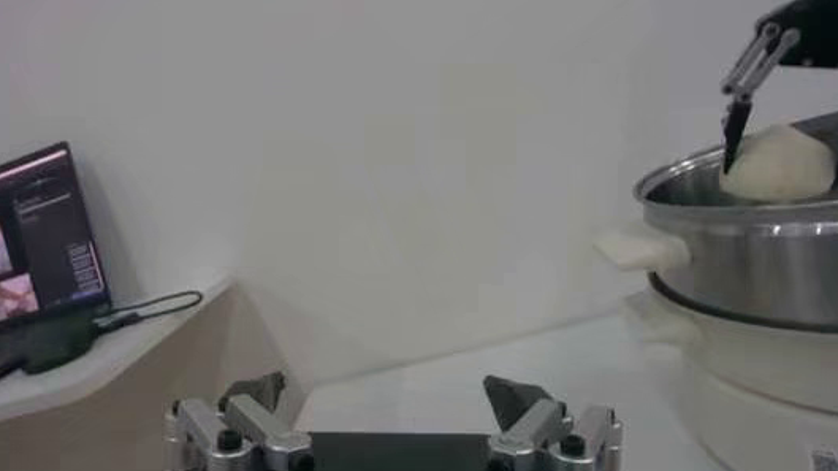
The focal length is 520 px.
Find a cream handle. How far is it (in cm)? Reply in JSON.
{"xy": [637, 246], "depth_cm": 37.7}
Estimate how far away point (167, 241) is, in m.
0.793
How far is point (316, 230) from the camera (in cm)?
76.2
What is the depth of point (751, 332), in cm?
32.2
